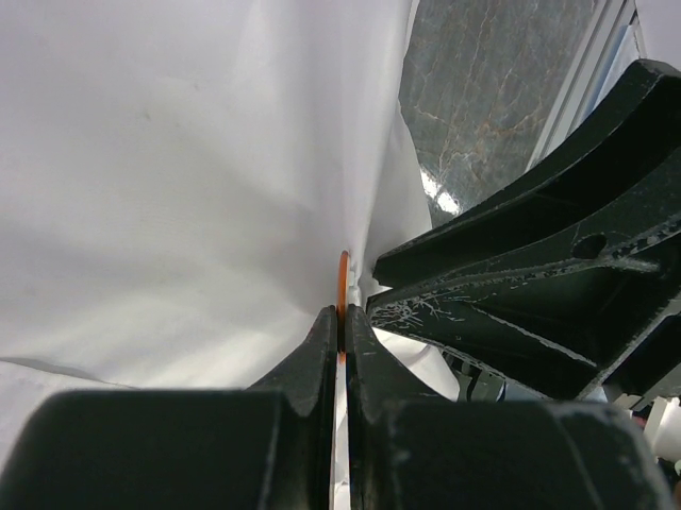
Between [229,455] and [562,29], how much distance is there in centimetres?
41.5

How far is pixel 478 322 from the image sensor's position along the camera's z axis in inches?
5.79

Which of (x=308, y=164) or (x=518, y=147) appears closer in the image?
(x=308, y=164)

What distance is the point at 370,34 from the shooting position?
0.536 feet

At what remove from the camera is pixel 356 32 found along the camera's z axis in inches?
6.57

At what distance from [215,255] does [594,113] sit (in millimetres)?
155

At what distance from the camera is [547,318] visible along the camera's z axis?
14.4 cm

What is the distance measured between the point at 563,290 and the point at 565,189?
0.035 metres

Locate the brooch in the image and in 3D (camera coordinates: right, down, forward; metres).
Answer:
[343, 278], at (-0.001, 0.007, 0.144)

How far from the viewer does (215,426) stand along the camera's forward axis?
3.1cm

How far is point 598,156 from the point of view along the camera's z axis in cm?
13.4

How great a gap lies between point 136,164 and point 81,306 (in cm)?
5.6

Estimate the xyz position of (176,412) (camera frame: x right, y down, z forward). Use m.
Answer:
(-0.013, 0.012, 0.032)

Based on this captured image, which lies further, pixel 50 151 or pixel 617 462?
pixel 50 151

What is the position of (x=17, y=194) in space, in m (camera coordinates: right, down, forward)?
(-0.106, -0.020, 0.132)

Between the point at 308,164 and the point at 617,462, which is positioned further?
the point at 308,164

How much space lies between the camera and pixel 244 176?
17.9cm

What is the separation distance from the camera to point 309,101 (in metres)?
0.178
